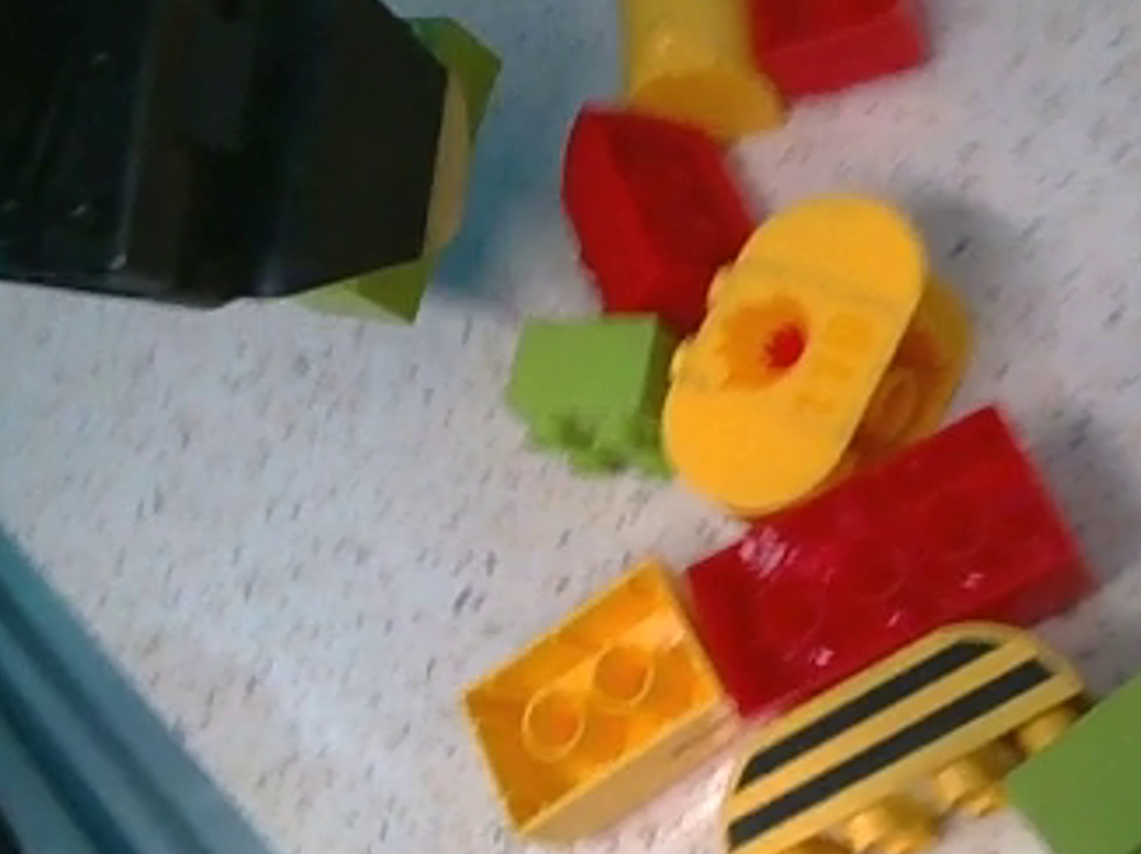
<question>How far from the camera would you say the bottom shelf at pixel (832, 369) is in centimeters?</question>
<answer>I don't see any bottom shelf in this image.</answer>
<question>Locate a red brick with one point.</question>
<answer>(904, 558)</answer>
